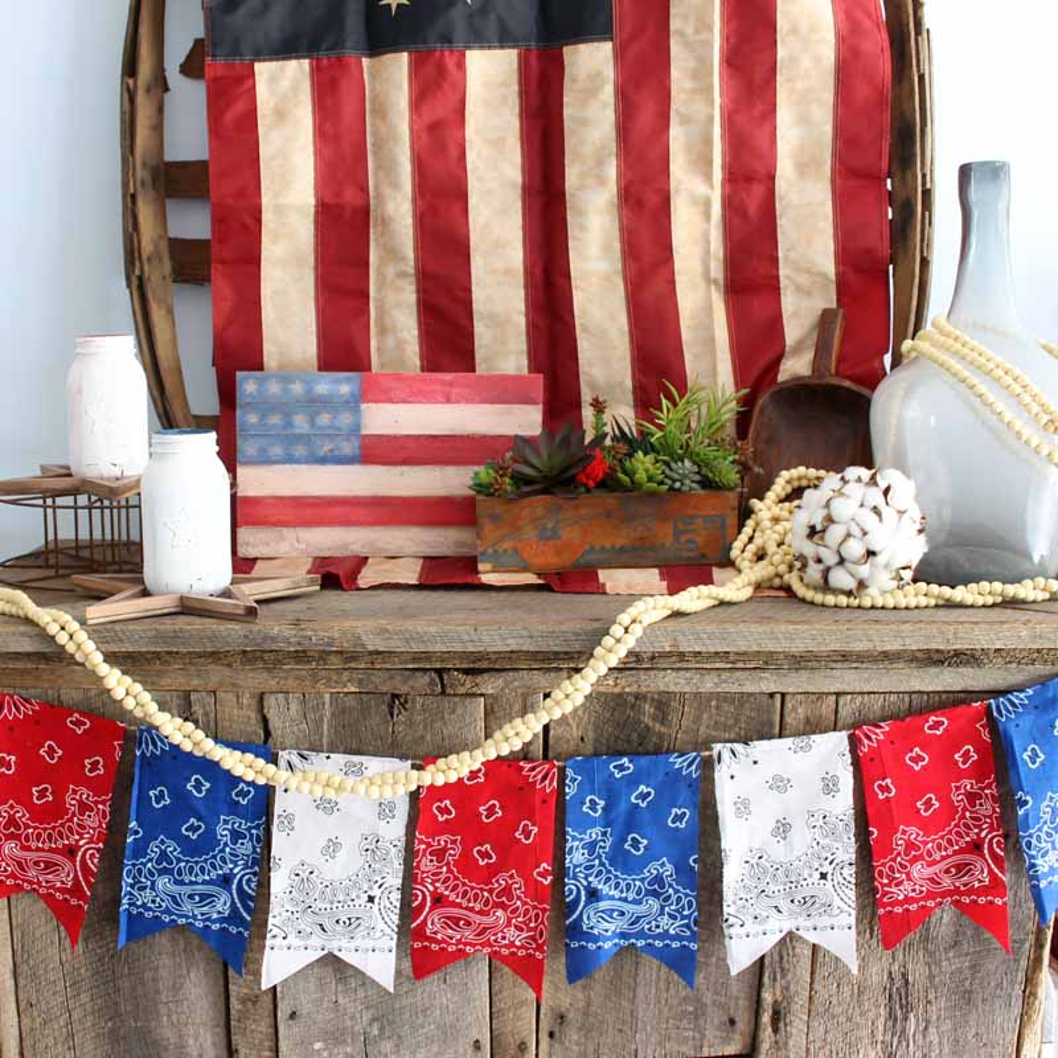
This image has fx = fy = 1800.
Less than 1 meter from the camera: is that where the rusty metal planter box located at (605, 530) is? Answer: No
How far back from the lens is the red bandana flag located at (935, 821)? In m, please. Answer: Approx. 1.841 meters
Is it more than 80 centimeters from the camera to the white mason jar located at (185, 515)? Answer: Yes
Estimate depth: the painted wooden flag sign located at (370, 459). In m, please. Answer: Approx. 2.016 meters
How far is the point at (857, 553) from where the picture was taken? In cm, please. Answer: Approx. 178.5 centimeters
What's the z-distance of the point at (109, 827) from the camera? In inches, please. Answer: Approx. 73.0 inches
